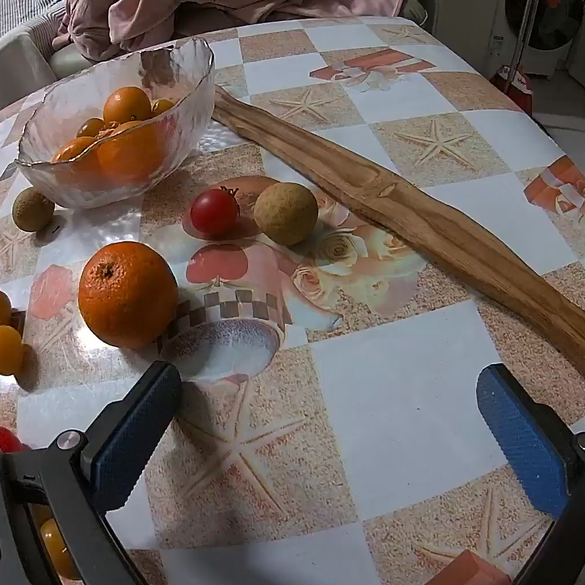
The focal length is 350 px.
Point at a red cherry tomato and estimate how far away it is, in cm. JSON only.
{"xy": [214, 211], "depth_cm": 14.0}
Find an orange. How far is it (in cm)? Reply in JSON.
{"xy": [128, 287], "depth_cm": 10.0}
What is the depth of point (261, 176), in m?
0.172
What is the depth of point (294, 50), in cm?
27.3
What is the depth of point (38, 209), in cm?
14.4
